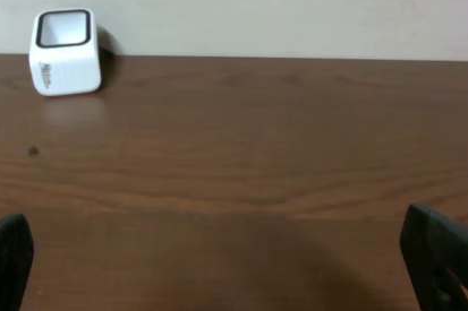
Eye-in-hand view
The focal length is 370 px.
Looking at the picture, what's the actual width of the white barcode scanner?
Answer:
8.6 cm
the depth at the white barcode scanner?
Answer:
47.1 cm
